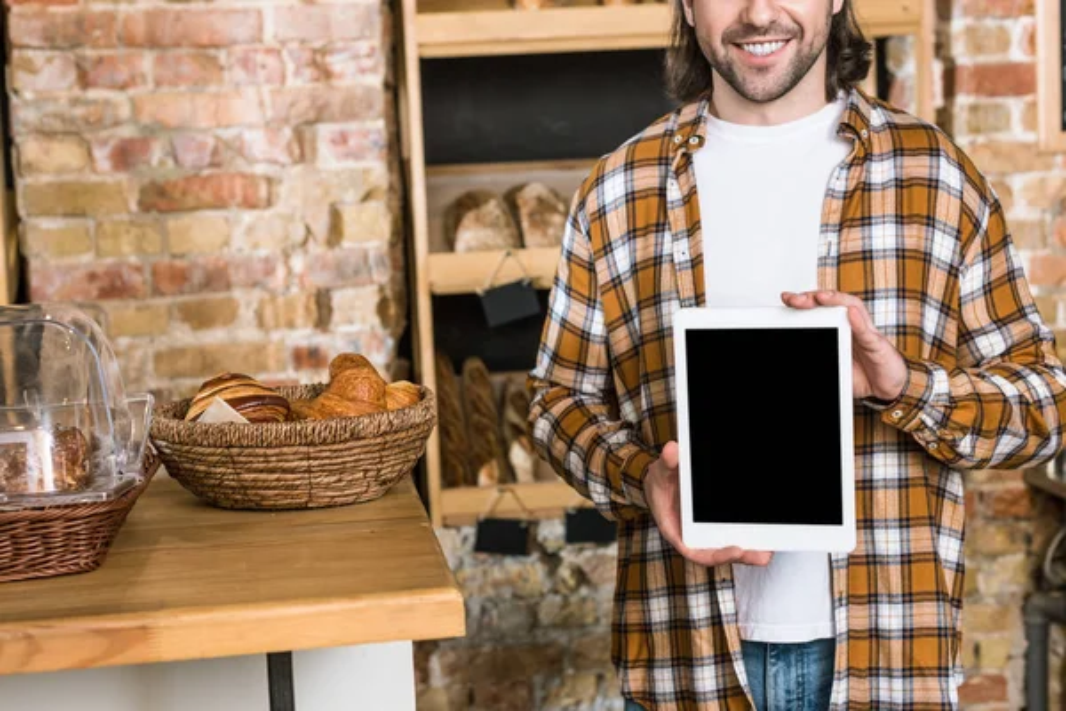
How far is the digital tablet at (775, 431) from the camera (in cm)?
144.7
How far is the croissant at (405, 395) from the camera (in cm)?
163.5
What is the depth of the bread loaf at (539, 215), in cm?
283.6
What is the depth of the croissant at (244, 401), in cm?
156.7
